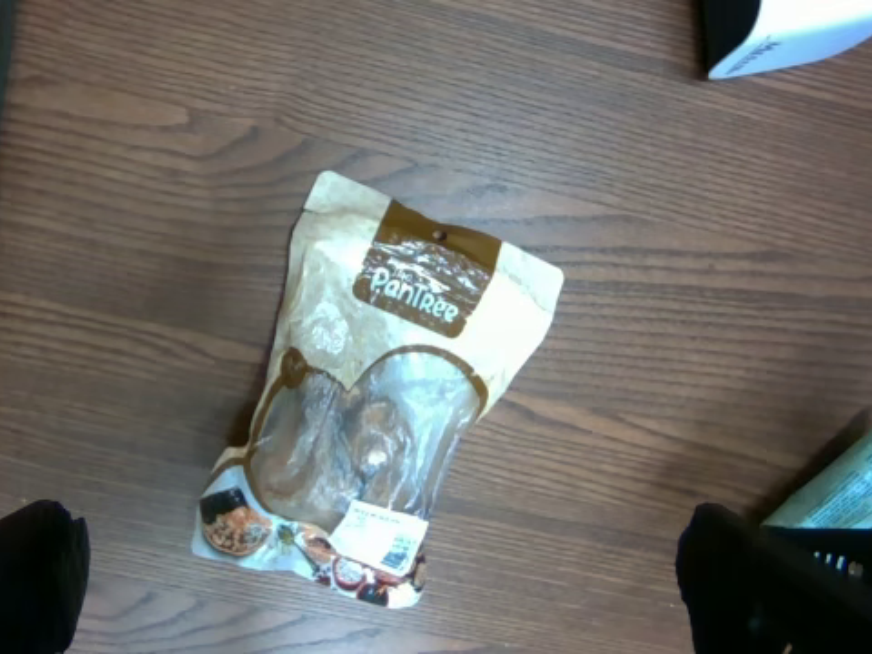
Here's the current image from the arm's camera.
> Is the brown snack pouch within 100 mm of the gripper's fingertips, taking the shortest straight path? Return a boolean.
False
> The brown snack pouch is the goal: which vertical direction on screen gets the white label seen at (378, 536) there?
Up.
